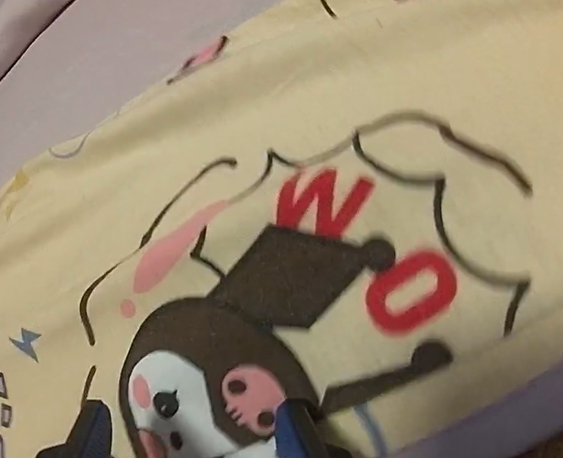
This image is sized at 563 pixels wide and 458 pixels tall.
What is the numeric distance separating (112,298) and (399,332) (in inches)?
4.25

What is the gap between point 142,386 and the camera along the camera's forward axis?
12.9 centimetres

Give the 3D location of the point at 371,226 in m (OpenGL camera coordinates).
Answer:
(0.026, 0.001, -0.120)

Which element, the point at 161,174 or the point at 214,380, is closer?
the point at 214,380

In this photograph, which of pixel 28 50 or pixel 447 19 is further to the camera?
pixel 28 50

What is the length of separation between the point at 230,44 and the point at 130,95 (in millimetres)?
101

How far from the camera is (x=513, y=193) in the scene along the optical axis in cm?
10.7

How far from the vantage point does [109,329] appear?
148 millimetres

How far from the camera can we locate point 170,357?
12.9 centimetres

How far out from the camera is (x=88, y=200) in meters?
0.192

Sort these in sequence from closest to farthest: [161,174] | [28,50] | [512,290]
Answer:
[512,290], [161,174], [28,50]

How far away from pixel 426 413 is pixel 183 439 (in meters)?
0.073

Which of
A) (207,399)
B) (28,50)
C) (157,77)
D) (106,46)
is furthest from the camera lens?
(28,50)

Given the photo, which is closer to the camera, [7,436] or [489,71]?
[489,71]

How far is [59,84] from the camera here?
1.189 ft

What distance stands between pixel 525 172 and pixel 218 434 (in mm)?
118

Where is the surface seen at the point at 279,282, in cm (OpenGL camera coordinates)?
(-0.1, -1.6, -12.5)

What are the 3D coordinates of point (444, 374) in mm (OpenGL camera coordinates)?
(42, -33, -96)

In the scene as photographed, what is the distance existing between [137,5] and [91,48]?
62 mm

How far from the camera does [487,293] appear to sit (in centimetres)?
9.8

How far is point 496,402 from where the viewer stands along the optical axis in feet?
0.289

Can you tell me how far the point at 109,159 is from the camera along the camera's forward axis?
193mm

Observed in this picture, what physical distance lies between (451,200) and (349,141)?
0.132ft
